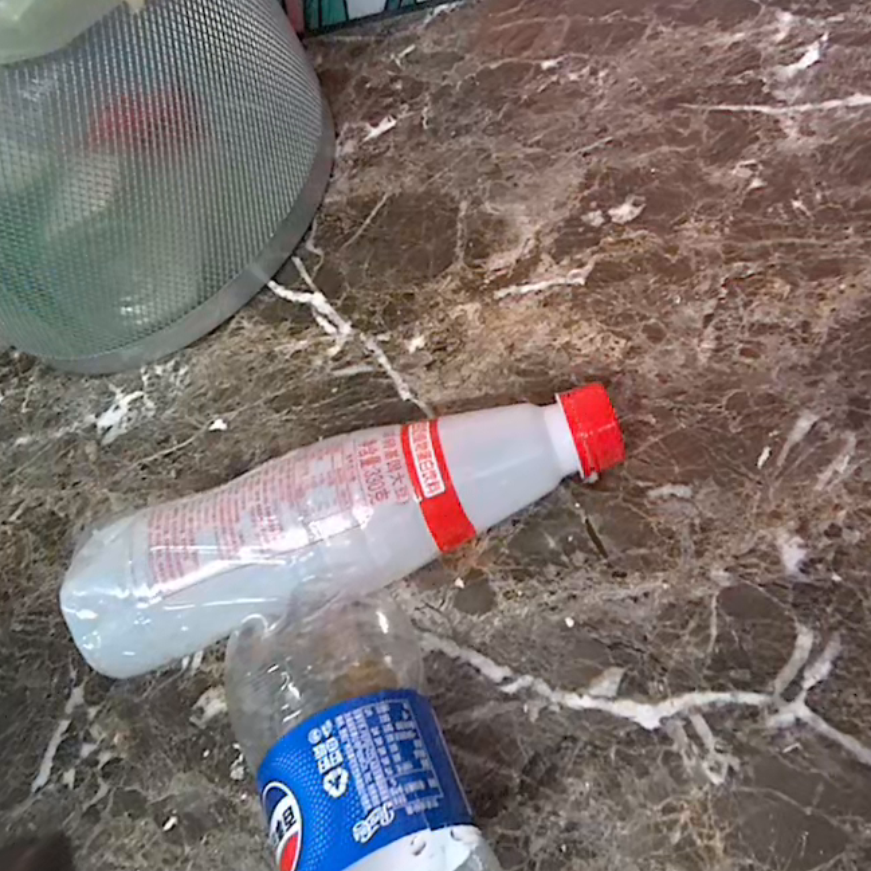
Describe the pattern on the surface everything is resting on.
It is a brown marbled pattern with irregular white veins running through it.
Longest side of the red-capped bottle at (x=316, y=517) — how long?
~8.0 inches
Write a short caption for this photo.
Two plastic bottles beside a mesh bin
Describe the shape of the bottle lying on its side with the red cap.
It is a rounded, elongated bottle that tapers to a narrower neck.
